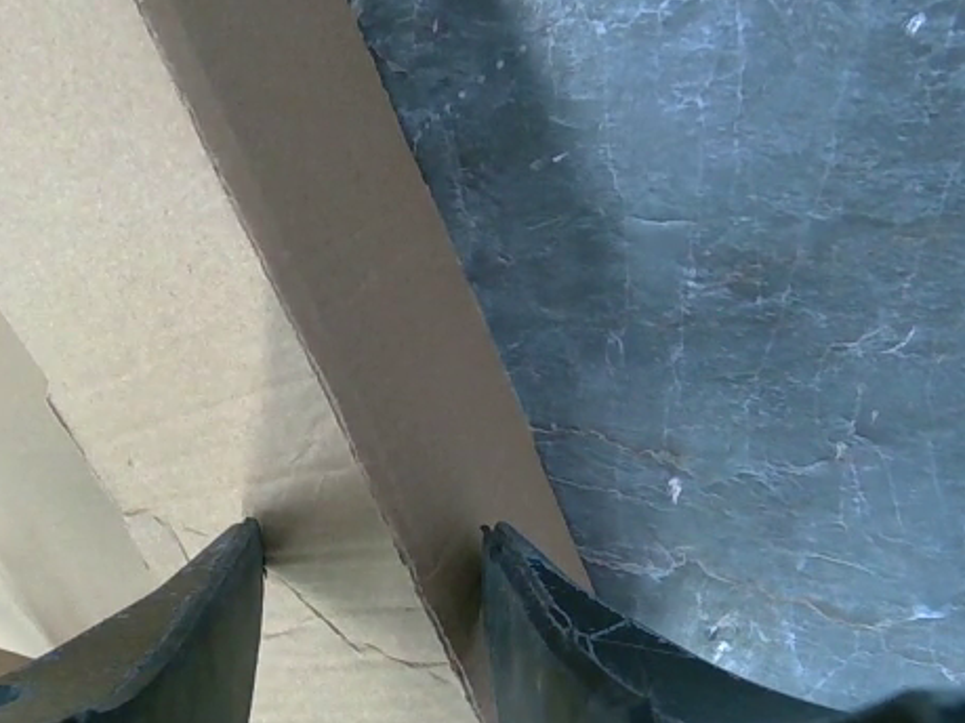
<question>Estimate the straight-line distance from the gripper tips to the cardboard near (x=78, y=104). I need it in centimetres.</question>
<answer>8.6 centimetres.</answer>
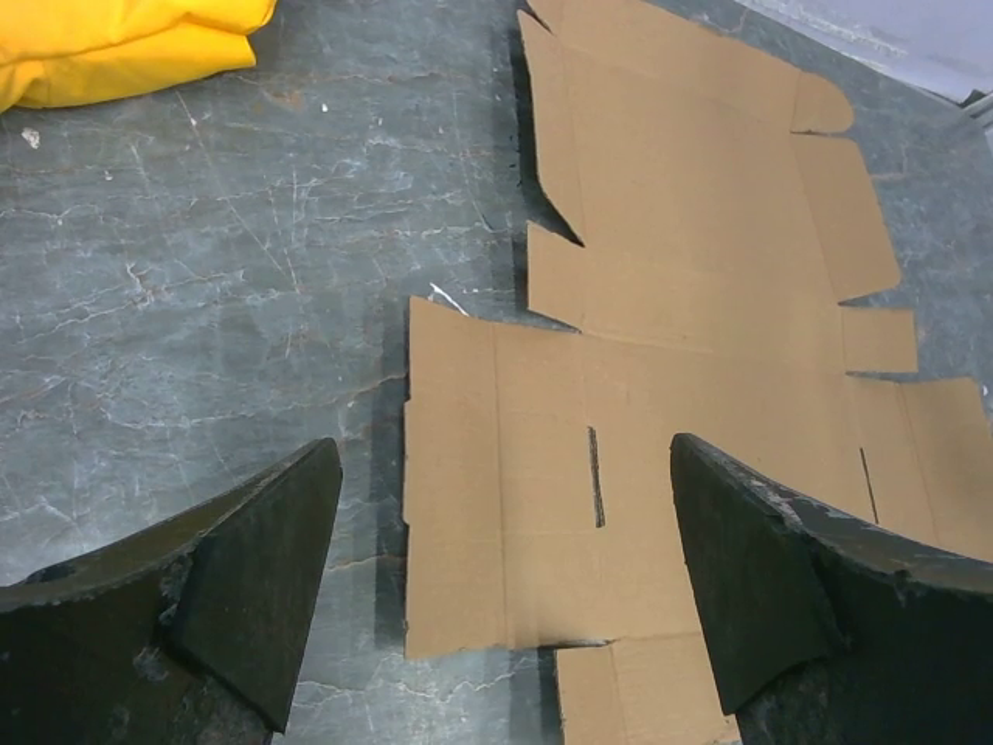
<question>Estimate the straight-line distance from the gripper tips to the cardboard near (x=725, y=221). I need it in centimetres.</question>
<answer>39.8 centimetres.</answer>
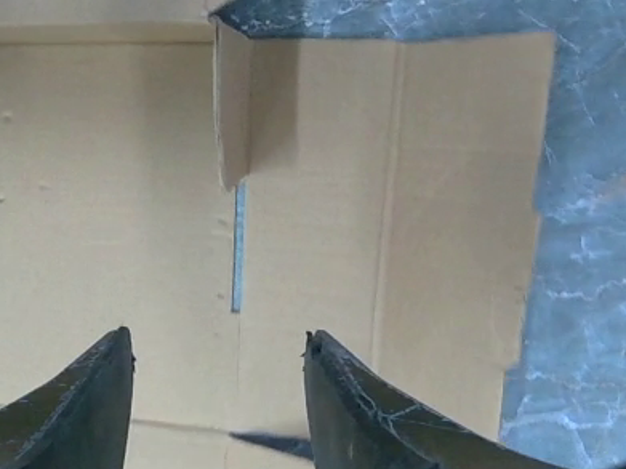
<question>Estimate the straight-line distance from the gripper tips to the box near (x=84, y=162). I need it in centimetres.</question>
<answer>16.6 centimetres.</answer>
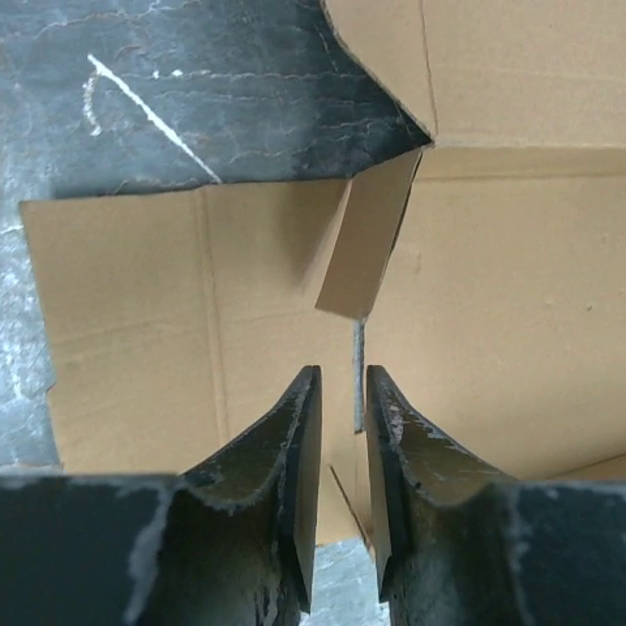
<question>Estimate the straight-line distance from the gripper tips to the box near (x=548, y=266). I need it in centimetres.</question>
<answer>16.1 centimetres.</answer>
